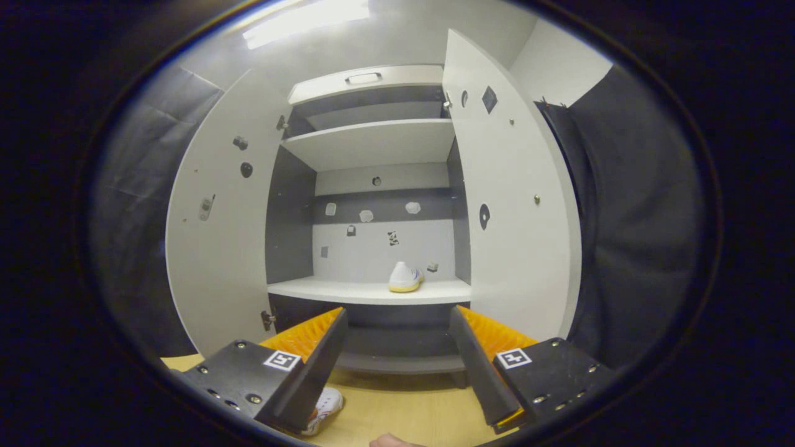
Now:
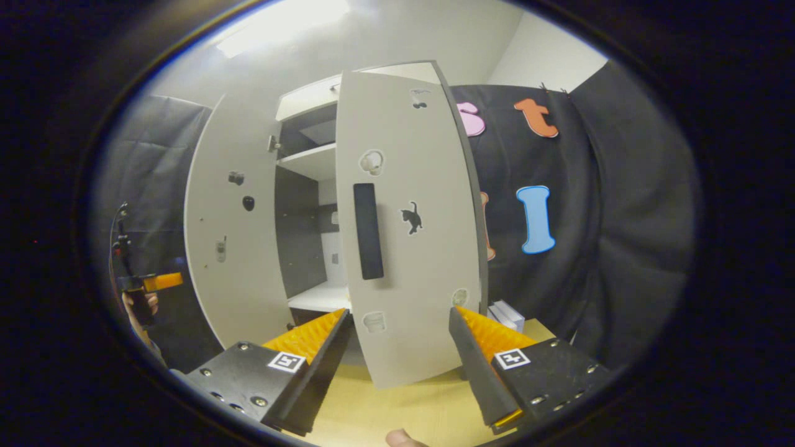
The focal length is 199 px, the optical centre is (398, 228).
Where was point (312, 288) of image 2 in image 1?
[295, 279]
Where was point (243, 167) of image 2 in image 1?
[248, 135]
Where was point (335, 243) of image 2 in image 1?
[326, 235]
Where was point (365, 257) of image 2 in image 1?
moved
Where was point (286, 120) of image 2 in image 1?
[298, 104]
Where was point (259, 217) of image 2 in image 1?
[254, 188]
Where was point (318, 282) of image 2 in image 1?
[303, 275]
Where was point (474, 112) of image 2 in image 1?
hidden
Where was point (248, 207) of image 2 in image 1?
[245, 174]
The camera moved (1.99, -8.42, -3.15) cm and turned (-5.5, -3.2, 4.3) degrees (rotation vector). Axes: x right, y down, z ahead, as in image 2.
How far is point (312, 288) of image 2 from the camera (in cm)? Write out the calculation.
In image 1: (295, 279)
Lens distortion: too large to triangulate
Depth ≈ 62.1 cm
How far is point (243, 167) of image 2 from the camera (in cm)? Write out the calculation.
In image 1: (248, 135)
Lens distortion: too large to triangulate
Depth ≈ 33.5 cm
